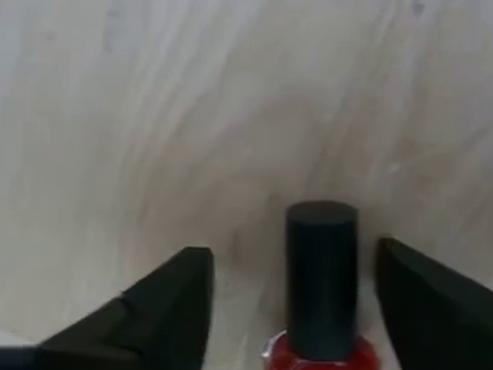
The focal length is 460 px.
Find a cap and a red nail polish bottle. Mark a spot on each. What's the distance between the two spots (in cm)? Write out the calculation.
Cap: at (320, 220), depth ≈ 8.6 cm
Red nail polish bottle: at (320, 360), depth ≈ 9.0 cm
Difference in the image plane ≈ 2.8 cm
Depth difference = 9.0 - 8.6 = 0.4 cm
Total distance = √(difference in the image plane² + depth difference²) = √(2.8² + 0.4²) = 2.8 cm
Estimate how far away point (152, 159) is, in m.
0.100
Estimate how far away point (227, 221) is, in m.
0.102
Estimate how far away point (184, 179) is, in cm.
10.0
